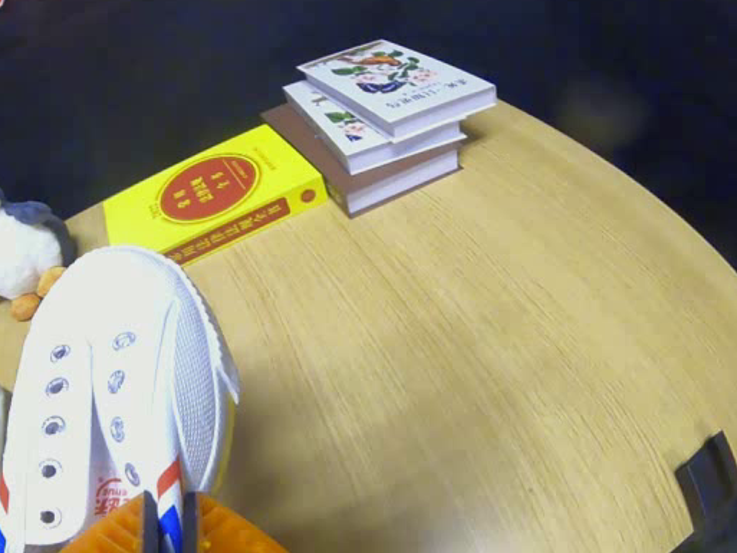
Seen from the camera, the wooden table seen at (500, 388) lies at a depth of 0.36m.
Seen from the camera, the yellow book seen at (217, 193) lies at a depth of 0.52m.
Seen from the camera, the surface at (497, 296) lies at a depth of 0.42m.
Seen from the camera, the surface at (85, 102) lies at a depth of 0.59m.
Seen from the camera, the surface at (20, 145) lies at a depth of 0.57m.
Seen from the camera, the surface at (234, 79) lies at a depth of 0.68m.
